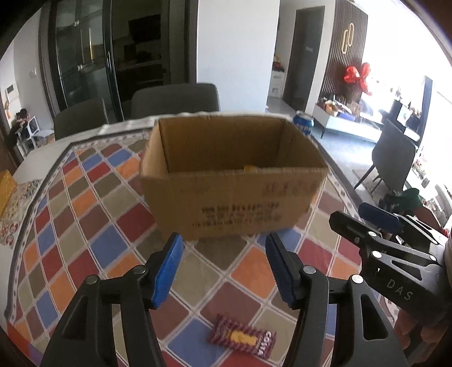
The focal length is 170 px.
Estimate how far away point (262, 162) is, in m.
0.349
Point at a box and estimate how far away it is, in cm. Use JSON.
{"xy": [198, 189], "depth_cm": 18.4}
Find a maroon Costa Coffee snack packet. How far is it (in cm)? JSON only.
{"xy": [228, 333], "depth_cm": 17.6}
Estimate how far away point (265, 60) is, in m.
1.047
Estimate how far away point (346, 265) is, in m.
0.248
